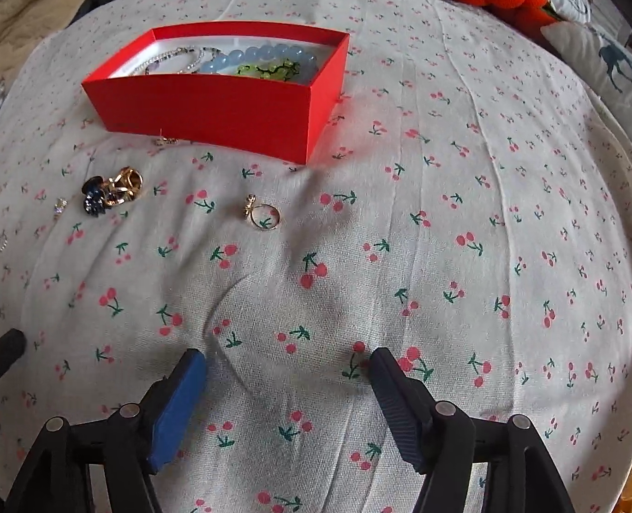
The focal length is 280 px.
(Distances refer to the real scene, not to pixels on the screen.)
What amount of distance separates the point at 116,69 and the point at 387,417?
294 mm

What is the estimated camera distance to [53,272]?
0.397 ft

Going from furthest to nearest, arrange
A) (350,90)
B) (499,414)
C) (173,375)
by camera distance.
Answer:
(350,90) > (499,414) > (173,375)

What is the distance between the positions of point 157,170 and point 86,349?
0.391 feet

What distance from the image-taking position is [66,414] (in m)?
0.084

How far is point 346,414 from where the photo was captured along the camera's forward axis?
102 mm

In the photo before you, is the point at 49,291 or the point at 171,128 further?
the point at 171,128

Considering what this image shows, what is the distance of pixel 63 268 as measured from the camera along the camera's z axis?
4.85 inches

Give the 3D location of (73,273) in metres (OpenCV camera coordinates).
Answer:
(-0.144, 0.007, 0.123)

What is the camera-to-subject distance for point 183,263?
0.439ft

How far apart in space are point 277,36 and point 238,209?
0.147 meters

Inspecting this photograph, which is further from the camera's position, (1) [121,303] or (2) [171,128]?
(2) [171,128]

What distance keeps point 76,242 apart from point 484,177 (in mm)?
279

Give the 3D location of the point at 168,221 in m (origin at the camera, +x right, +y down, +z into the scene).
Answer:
(-0.083, -0.021, 0.145)

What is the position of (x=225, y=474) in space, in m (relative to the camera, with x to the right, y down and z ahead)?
(-0.036, 0.089, 0.087)

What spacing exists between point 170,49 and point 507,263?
0.305 metres

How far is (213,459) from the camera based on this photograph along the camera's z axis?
0.089m

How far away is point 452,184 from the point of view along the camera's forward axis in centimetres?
16.5

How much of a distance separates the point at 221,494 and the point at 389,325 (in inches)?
4.25

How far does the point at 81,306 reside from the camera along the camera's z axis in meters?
0.114

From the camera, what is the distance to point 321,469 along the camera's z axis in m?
0.091

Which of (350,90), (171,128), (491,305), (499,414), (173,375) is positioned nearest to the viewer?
(173,375)

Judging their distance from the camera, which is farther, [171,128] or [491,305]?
[171,128]
